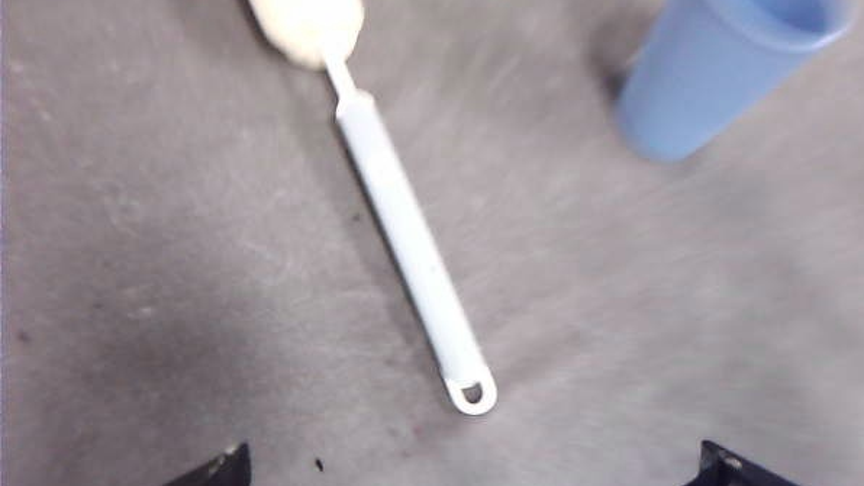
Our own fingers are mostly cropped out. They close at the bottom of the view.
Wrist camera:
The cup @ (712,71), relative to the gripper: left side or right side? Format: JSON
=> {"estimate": "right"}
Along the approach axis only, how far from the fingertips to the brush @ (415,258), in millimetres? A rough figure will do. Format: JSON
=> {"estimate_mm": 181}
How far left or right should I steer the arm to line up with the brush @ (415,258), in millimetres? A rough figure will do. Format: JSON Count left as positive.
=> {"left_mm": 27}
